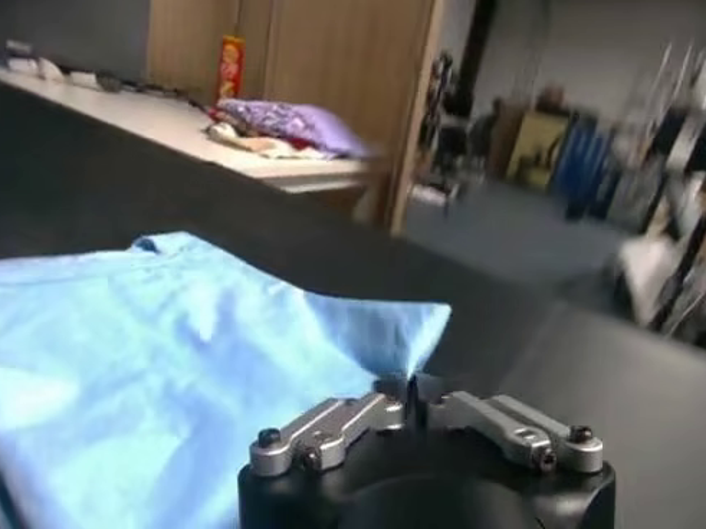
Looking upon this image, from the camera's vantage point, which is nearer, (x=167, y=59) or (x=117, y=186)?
(x=117, y=186)

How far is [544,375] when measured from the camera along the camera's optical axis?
352 mm

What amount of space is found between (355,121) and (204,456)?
138.2 cm

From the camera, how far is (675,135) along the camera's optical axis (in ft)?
7.80

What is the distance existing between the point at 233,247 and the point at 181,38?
5.212 feet

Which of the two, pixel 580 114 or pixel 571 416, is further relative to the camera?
pixel 580 114

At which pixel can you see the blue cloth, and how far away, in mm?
(138, 360), 279 mm

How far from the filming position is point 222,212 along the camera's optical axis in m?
0.57

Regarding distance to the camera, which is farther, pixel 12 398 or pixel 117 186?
pixel 117 186

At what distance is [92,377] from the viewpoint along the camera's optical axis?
0.27 meters

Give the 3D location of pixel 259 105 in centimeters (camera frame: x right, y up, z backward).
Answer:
(-19.7, 33.8, -103.6)

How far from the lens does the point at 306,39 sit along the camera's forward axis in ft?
4.84

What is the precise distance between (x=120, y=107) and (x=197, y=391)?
3.523 ft

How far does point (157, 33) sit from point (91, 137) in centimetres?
111.2

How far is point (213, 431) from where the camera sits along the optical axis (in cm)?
24.8

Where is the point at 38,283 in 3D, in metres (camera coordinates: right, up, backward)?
(-0.194, -0.012, -0.308)

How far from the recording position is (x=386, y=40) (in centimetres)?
140.5

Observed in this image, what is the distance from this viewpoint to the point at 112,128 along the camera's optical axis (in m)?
0.89
